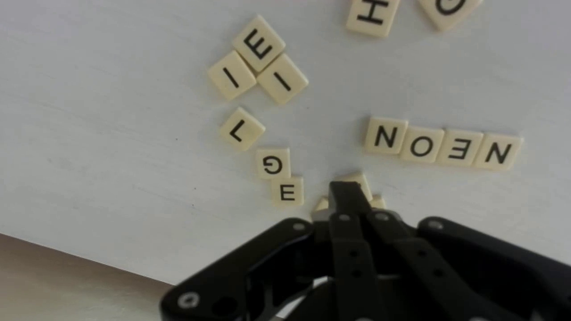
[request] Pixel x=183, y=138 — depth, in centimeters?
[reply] 18
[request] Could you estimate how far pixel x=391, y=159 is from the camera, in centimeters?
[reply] 18
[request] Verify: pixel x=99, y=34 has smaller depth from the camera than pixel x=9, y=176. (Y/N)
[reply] Y
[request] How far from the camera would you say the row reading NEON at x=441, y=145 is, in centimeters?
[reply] 17
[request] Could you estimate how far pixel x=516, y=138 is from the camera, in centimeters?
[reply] 16
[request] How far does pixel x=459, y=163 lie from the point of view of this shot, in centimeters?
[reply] 17
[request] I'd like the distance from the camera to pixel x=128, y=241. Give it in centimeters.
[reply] 23
